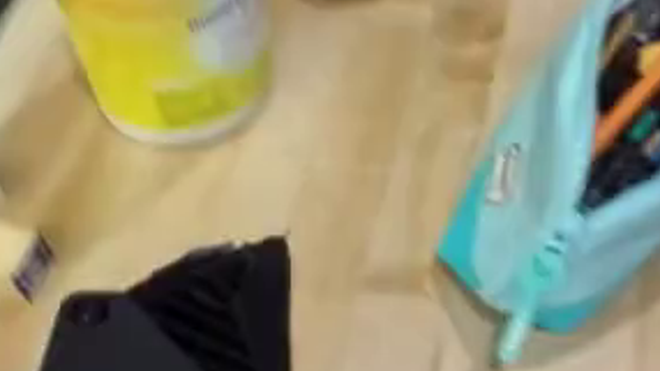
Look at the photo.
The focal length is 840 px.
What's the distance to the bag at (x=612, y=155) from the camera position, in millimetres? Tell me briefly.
Maybe 428mm.
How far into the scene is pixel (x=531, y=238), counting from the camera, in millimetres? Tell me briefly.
Approximately 373mm.
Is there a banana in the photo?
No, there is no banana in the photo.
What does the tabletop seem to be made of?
The tabletop seems to be made of light-colored wood.
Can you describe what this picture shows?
It is a blurry view of a pale surface with a yellow container at the top left, an open light-blue zippered pouch full of items on the right, and a black gripper at the bottom.
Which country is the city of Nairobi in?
Nairobi is in Kenya.
